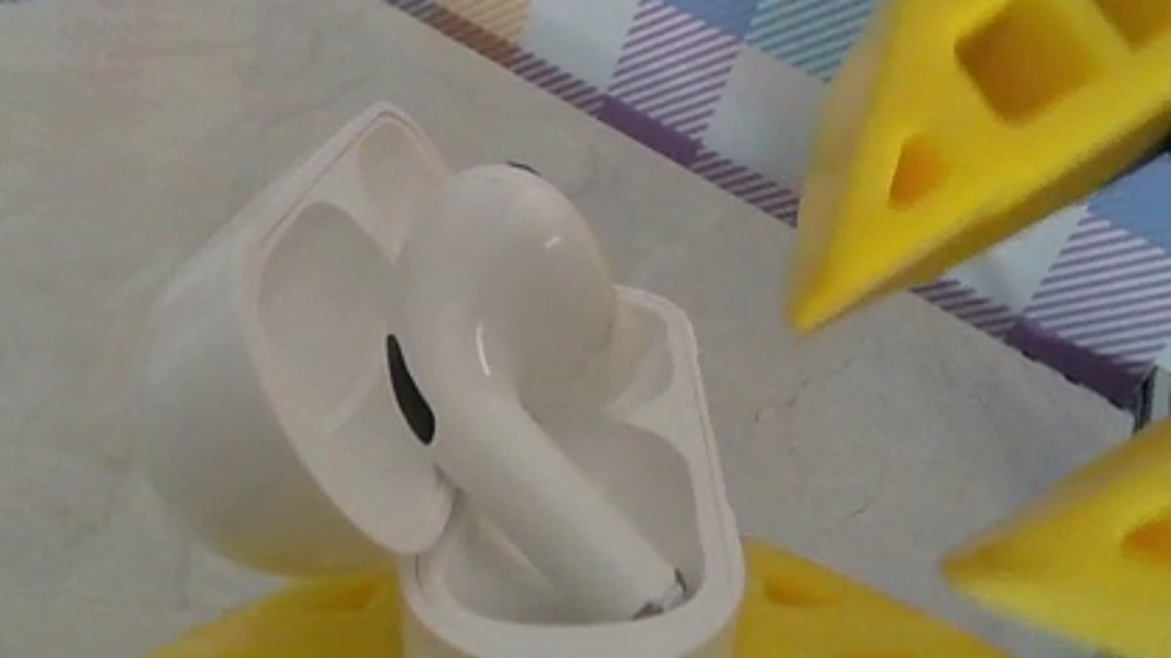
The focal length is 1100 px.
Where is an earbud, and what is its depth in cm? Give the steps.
Position in the image: (503, 282)
Edge pixels: (465, 171), (563, 591)
Size in the image = sqrt((563 - 465)^2 + (591 - 171)^2) = 431 px
Actual size ≈ 2.8 cm
Distance from the camera = focal length * actual size / size in the image = 1100 * 2.8 / 431 = 7.1 cm
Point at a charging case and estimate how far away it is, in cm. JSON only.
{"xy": [280, 447], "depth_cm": 6.7}
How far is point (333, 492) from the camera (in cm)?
6.6
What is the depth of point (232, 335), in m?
0.070
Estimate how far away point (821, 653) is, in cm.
6.9
